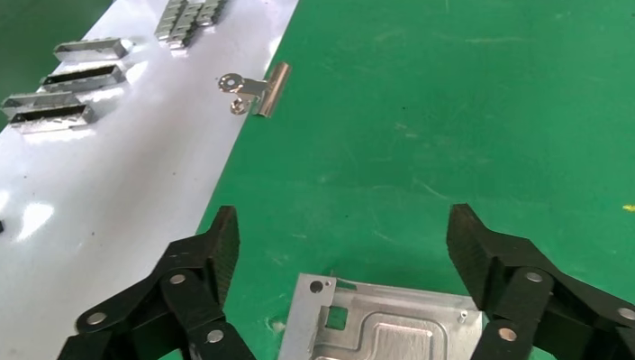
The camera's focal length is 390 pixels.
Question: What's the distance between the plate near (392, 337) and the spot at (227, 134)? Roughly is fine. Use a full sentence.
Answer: The straight-line distance between the plate near (392, 337) and the spot at (227, 134) is 15 inches.

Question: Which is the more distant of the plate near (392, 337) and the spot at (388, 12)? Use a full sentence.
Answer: Comparing the plate near (392, 337) with the spot at (388, 12), the object at greater depth is the spot at (388, 12).

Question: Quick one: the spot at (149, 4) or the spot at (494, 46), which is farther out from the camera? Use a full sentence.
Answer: Checking the spot at (494, 46) against the spot at (149, 4), the farther from the camera turns out to be the spot at (149, 4).

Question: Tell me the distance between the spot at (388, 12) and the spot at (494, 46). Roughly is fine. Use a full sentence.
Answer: As the crow flies, the spot at (388, 12) to the spot at (494, 46) is 5 inches.

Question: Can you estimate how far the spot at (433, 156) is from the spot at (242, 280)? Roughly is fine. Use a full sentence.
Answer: The spot at (242, 280) and the spot at (433, 156) sit about 7 inches from each other.

